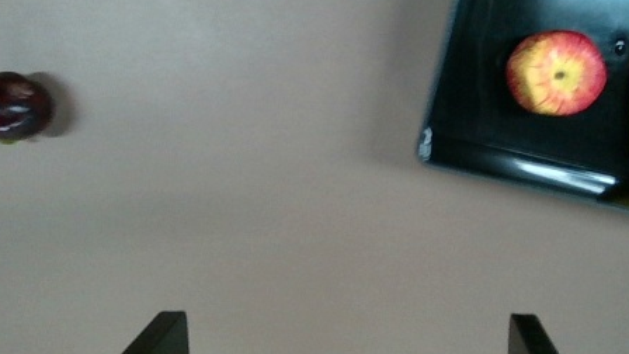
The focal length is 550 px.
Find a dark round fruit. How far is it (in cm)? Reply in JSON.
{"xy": [10, 106], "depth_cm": 45.8}
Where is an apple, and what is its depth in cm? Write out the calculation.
Pixel: (556, 73)
Endpoints: (507, 80), (605, 66)
Size in pixels = √((605 − 507)² + (80 − 66)²) = 99 px
Actual size ≈ 7.4 cm
Distance from the camera = focal length × actual size / size in pixels = 550 × 7.4 / 99 = 41.1 cm
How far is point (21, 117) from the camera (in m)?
0.462
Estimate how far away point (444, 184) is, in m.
0.504
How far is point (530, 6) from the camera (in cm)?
47.2
